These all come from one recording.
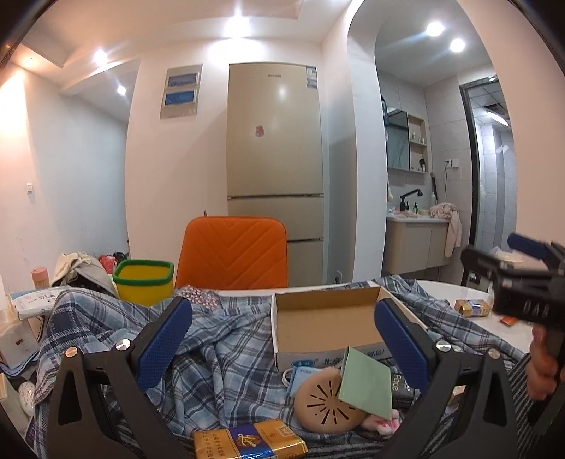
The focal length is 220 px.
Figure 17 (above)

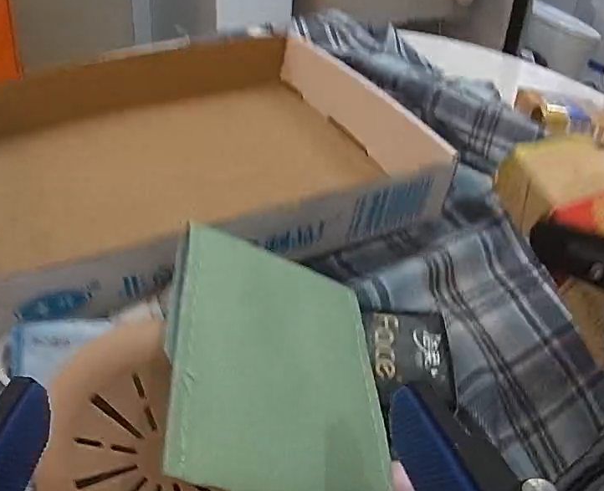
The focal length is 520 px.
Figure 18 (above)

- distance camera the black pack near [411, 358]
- 0.19 meters.
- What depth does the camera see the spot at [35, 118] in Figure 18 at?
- 0.30 meters.
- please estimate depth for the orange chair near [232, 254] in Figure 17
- 0.63 meters.
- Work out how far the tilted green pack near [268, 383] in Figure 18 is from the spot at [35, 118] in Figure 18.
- 0.27 meters.
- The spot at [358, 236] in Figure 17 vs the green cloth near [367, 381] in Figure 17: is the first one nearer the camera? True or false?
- False.
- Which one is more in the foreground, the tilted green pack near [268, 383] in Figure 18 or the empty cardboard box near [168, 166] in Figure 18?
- The tilted green pack.
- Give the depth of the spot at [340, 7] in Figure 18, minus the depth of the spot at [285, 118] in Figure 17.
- 0.36 meters.
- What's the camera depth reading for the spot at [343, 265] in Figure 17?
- 1.52 meters.
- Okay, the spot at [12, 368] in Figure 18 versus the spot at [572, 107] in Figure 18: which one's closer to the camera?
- The spot at [12, 368] in Figure 18.
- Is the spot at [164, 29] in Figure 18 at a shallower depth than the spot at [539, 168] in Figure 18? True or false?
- False.
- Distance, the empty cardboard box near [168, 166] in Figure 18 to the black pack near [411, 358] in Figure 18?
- 0.18 meters.
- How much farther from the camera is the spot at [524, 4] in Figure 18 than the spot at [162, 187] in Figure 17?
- 0.28 meters.
